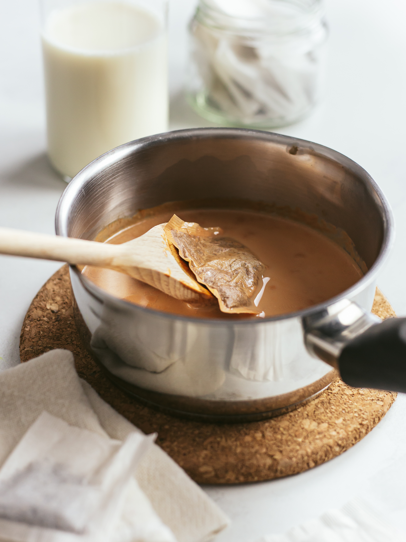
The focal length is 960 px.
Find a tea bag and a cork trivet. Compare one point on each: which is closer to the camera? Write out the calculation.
Tea bag: at (218, 263), depth: about 49.6 cm
Cork trivet: at (212, 439), depth: about 42.3 cm
Depths: 42.3 < 49.6
Closer: cork trivet
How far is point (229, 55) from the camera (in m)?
0.608
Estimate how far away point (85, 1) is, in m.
0.569
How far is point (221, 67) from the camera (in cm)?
61.6
